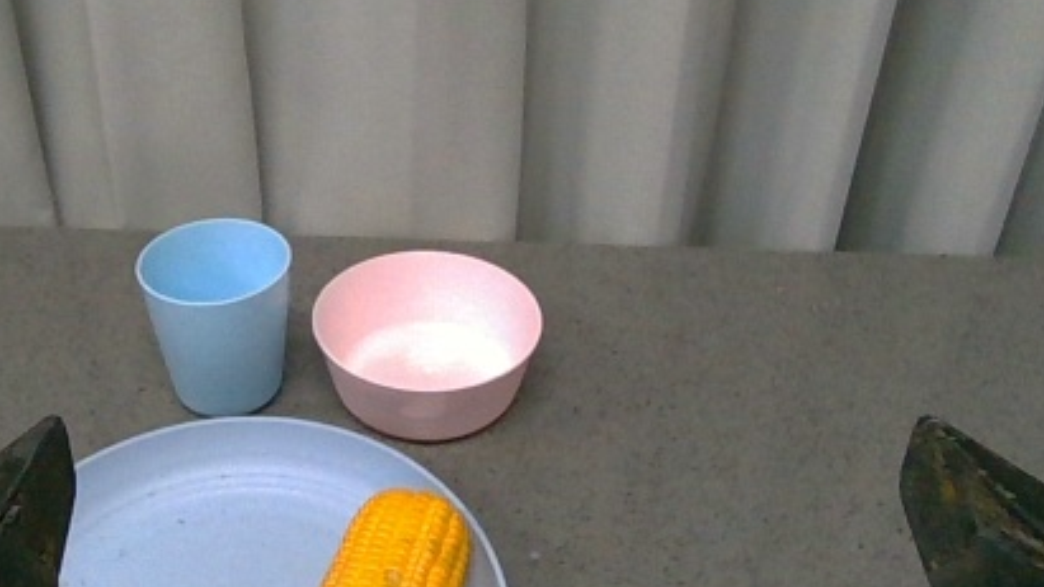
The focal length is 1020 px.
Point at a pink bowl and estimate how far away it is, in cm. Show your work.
Pixel: (425, 331)
Opposite edges: (321, 346), (534, 346)
Apparent size = 534 − 321 = 213 px
Real size ≈ 11.4 cm
Depth = focal length × real size ÷ apparent size = 1020 × 11.4 ÷ 213 = 54.6 cm
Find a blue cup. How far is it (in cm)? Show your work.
Pixel: (212, 278)
Opposite edges: (151, 317), (285, 317)
Apparent size = 285 − 151 = 134 px
Real size ≈ 6.6 cm
Depth = focal length × real size ÷ apparent size = 1020 × 6.6 ÷ 134 = 50.2 cm
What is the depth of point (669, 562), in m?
0.445
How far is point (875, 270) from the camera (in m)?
0.649
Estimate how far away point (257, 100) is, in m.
0.655
